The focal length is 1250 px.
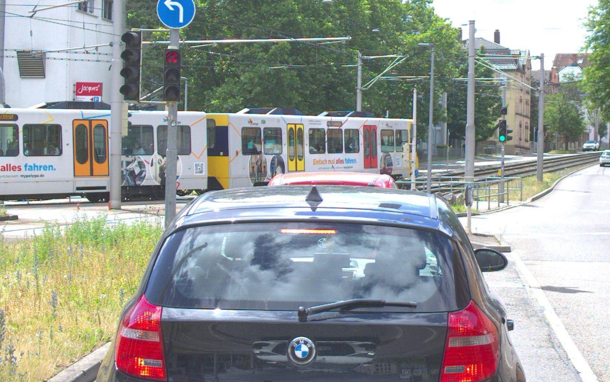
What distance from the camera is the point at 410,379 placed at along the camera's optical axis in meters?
4.27

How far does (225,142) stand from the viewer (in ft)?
162

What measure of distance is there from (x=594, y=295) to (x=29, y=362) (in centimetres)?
877

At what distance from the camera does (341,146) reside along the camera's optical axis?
57.1 meters

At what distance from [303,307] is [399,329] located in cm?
37

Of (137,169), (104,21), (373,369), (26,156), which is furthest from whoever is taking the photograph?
(104,21)

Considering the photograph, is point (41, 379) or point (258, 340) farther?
point (41, 379)

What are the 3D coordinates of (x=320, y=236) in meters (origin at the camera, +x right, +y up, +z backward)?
(0.06, -0.17, -4.82)

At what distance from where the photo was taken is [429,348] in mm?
4386

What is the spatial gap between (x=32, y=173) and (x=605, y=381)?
36.7m

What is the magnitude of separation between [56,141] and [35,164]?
3.13 meters

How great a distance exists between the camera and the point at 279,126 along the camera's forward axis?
172 feet

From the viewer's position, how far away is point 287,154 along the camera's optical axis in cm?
5290

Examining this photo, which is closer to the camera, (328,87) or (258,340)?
(258,340)

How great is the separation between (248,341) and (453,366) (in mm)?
730

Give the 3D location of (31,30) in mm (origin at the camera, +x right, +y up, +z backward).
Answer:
(-15158, 8800, -69385)

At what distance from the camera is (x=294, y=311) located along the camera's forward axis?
4470 millimetres

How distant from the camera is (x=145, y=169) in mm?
46911

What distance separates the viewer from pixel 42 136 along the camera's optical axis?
1744 inches

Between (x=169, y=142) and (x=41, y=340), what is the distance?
125 ft

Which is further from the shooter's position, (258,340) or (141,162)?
(141,162)

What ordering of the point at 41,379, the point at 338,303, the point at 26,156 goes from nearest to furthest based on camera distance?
the point at 338,303 → the point at 41,379 → the point at 26,156

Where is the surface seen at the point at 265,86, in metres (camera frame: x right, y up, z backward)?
(-2.22, 5.85, -70.84)
